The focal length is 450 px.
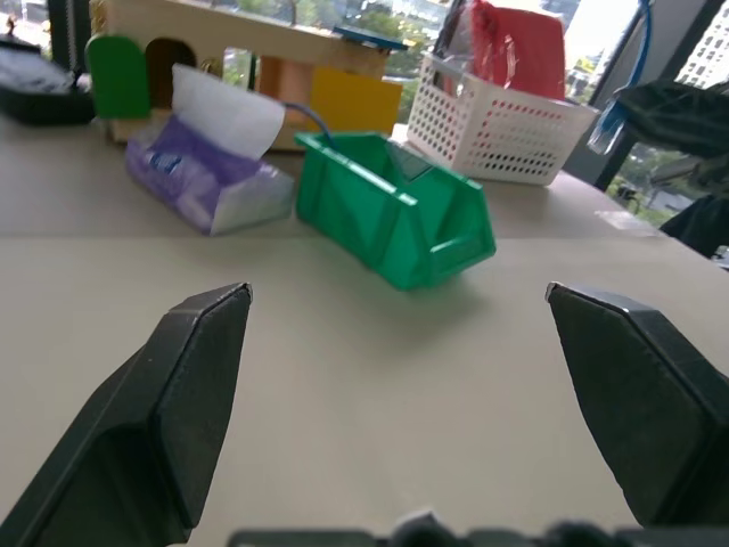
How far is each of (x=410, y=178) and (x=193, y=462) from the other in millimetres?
391

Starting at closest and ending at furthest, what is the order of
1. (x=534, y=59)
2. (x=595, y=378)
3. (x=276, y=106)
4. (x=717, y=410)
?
1. (x=717, y=410)
2. (x=595, y=378)
3. (x=276, y=106)
4. (x=534, y=59)

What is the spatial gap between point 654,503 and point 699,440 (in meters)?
0.01

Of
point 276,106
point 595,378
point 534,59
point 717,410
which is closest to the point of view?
point 717,410

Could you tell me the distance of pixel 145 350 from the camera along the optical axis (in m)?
0.07

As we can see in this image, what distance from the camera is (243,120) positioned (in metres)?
0.35

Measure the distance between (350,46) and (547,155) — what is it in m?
0.32

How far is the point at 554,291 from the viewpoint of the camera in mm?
105

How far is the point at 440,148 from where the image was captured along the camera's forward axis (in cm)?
62.6

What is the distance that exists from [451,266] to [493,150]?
0.31 meters

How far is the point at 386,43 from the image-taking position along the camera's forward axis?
48.0 centimetres

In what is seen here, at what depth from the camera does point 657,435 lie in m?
0.07

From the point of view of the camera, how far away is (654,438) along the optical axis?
0.07m

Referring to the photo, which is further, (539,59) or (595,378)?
(539,59)

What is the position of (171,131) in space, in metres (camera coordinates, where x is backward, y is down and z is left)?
(-0.371, -0.120, 0.161)

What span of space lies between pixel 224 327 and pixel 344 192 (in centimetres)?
28.7

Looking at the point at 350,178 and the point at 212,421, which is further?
the point at 350,178

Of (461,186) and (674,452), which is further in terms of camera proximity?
(461,186)

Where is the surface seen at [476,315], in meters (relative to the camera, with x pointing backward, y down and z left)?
(-0.353, 0.031, -0.088)

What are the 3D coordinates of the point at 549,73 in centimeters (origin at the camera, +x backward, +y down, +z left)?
(-60.1, -27.3, -25.0)

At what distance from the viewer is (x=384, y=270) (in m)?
0.36

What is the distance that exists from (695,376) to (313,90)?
1.610 ft

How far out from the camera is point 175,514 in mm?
67
